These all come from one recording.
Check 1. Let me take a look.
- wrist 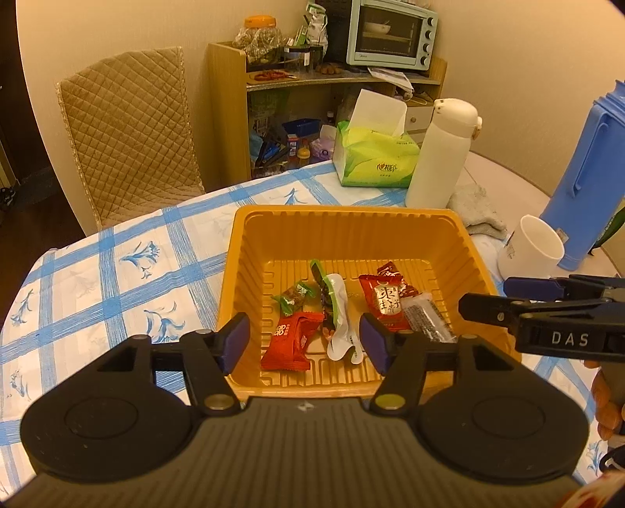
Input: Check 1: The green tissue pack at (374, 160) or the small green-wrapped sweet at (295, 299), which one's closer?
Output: the small green-wrapped sweet
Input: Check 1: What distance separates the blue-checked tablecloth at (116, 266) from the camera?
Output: 331 mm
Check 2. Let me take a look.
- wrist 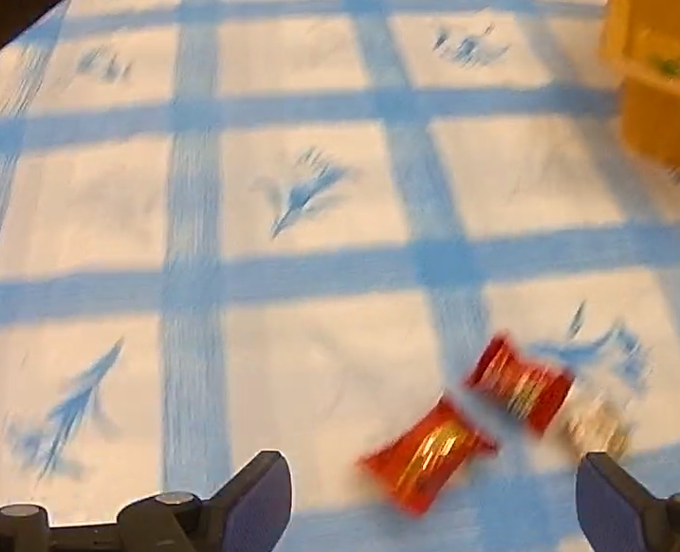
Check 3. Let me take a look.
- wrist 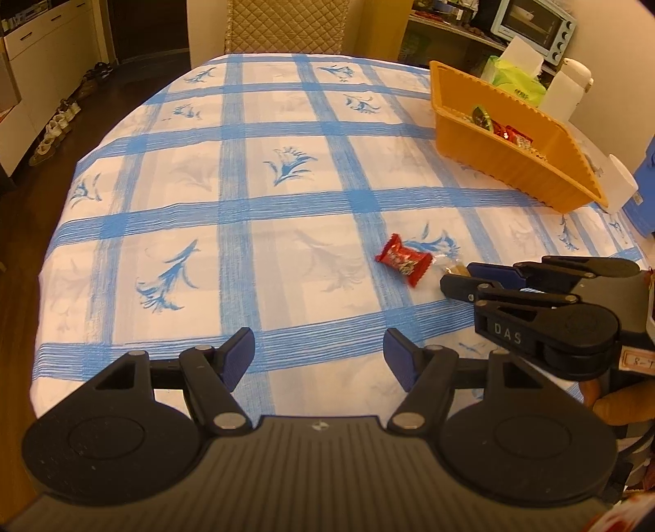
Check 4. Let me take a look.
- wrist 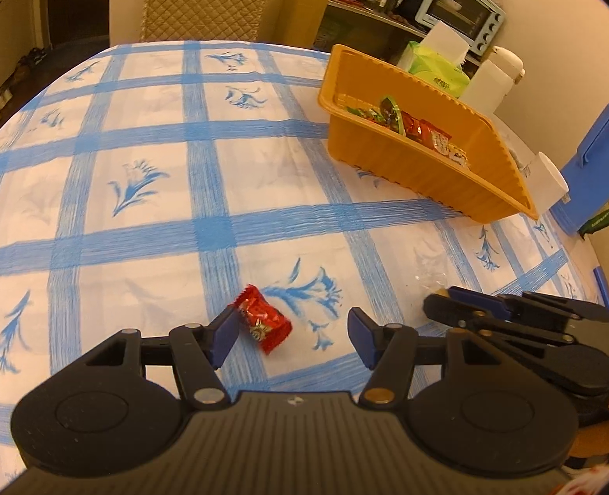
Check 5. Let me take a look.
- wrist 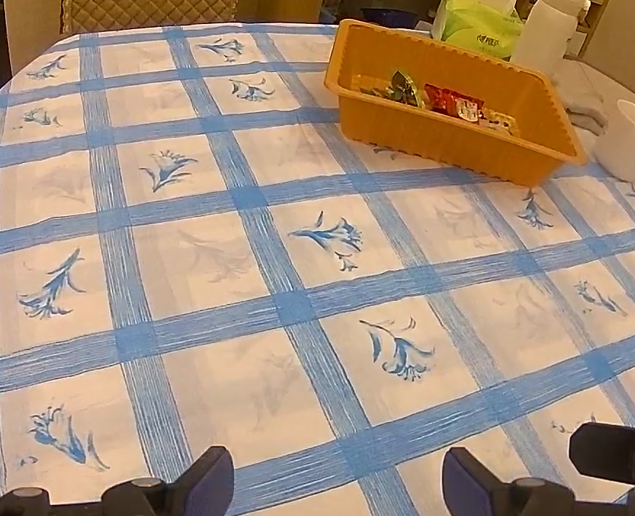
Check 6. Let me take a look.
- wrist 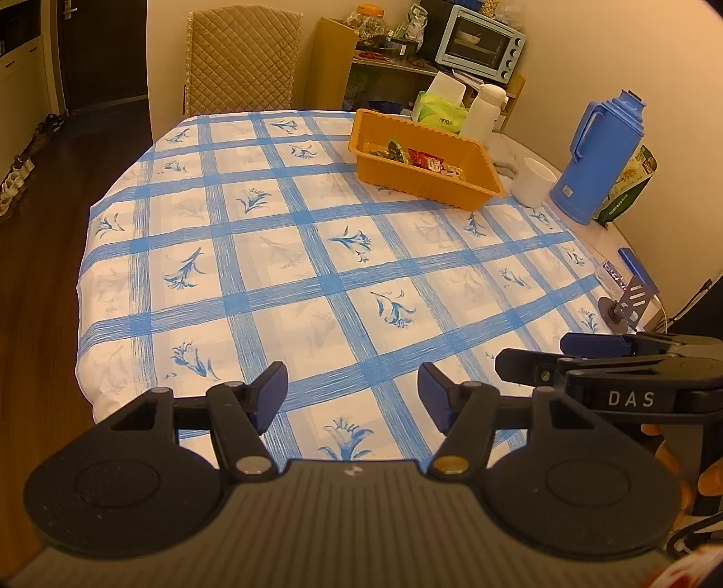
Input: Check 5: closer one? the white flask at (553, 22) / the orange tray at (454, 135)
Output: the orange tray
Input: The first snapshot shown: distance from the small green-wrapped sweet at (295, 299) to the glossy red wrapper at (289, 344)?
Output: 61 mm
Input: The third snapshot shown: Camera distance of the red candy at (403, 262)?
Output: 222 mm
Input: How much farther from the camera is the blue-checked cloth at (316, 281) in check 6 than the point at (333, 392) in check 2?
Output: 120 mm
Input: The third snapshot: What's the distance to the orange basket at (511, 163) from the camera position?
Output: 294 mm
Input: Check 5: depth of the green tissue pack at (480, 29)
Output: 742 mm
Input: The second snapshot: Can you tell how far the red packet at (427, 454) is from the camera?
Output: 242 mm
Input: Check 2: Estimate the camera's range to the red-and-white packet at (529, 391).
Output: 257 mm
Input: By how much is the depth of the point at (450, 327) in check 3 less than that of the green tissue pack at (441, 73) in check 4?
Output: 226 mm
